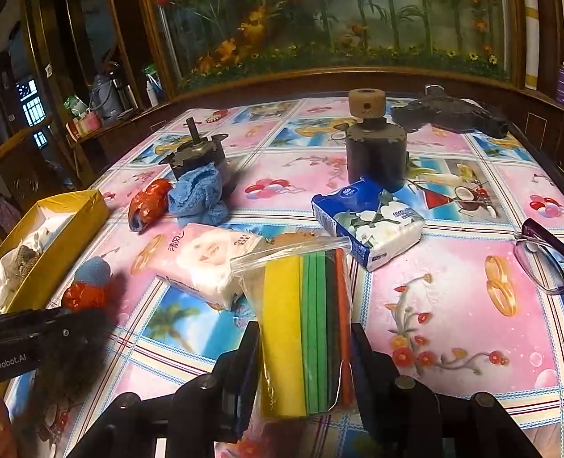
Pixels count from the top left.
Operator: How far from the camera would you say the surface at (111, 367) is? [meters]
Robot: 0.157 m.
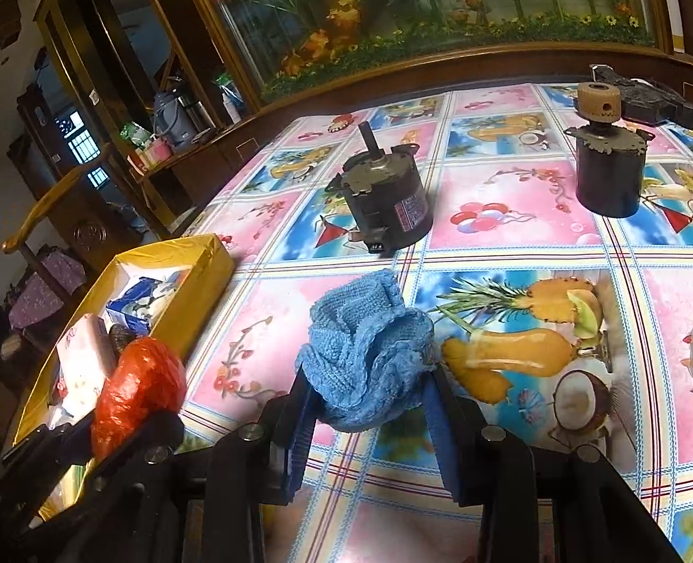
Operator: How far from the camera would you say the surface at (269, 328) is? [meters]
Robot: 0.244 m.
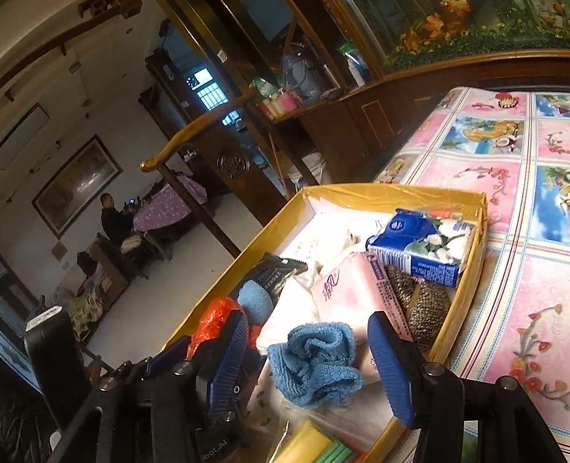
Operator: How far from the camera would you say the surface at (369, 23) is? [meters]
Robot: 1.072 m.
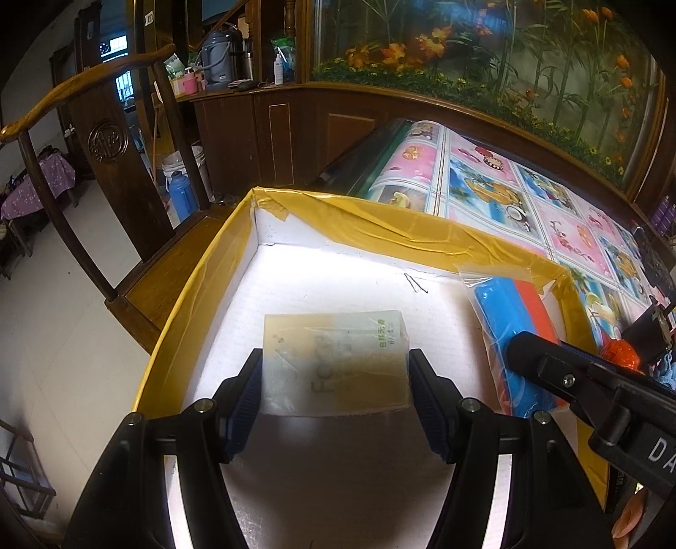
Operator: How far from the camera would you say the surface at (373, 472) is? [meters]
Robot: 0.099 m.
